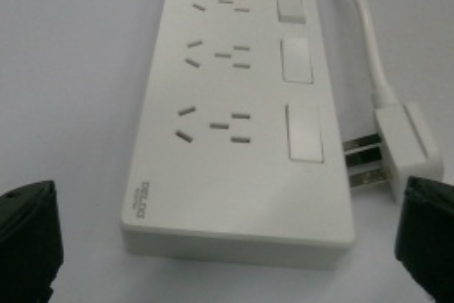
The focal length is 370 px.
In which direction, left or right, would the switch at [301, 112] need to slide to be horizontally centred in this wrist-camera image? left
In terms of width, is the switch larger than 1 in? Answer yes or no. no
Judging by the image, which way, down or up, should the power strip go to reach the switch? up
